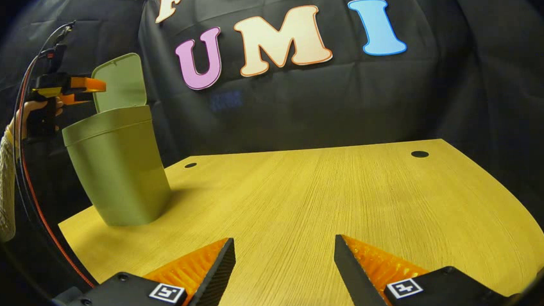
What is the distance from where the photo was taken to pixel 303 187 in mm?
451

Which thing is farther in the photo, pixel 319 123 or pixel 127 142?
pixel 319 123

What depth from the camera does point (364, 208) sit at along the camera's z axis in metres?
0.321

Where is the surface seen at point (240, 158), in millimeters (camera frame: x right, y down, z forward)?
(-117, 20, 793)

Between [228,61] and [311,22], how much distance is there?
365 mm

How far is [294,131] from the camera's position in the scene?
0.763 m

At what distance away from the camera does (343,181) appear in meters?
0.438

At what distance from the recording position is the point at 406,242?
214 millimetres

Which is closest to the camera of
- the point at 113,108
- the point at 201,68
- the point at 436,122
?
the point at 113,108

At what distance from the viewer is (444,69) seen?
1.568 feet

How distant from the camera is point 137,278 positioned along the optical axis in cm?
6.8

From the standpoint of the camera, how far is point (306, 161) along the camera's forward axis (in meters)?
0.612

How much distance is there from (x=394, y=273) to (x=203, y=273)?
106 millimetres

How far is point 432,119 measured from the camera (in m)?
0.560

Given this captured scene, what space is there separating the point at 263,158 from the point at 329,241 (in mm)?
490

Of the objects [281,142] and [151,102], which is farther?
[151,102]

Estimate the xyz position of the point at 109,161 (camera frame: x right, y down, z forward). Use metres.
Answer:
(-0.336, 0.013, 0.336)

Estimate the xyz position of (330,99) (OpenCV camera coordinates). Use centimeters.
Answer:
(19.7, -21.0, 67.3)

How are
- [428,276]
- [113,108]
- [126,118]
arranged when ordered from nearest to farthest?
[428,276], [126,118], [113,108]

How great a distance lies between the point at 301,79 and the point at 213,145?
1.657ft

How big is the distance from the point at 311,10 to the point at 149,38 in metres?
0.915

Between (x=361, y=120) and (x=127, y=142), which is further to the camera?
(x=361, y=120)

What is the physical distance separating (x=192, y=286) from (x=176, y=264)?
2.6 centimetres
